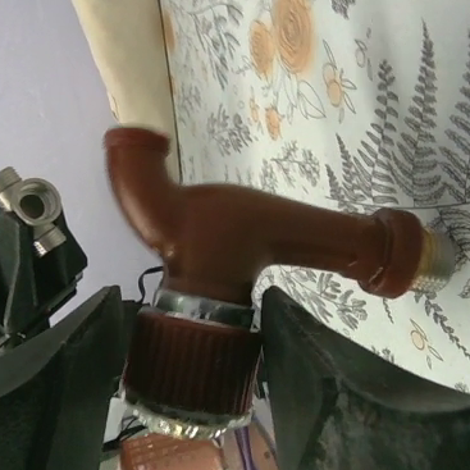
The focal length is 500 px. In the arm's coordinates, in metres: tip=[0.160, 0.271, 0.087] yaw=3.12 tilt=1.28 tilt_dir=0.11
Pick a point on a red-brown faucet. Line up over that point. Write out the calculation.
Red-brown faucet: pixel (265, 237)
Spot straight below the gripper: (432, 232)
Error right in the picture ≈ -0.002 m
Error up in the picture ≈ 0.020 m
Picture right, in the arm's axes = (cos(yaw), sin(yaw)) = (cos(3.12), sin(3.12)) = (-1.000, 0.022)
Picture up, in the arm's axes = (-sin(yaw), cos(yaw)) = (-0.022, -1.000)
Move = error right × picture right + error up × picture up = -0.002 × (-1.000, 0.022) + 0.020 × (-0.022, -1.000) = (0.002, -0.020) m
Goal = tip + move = (0.160, 0.271) + (0.002, -0.020) = (0.162, 0.251) m
Distance to move = √(0.002² + (-0.020)²) = 0.02010 m
Lined up before the move (within 0.02 m)? 0.02010 ≥ 0.02, so no
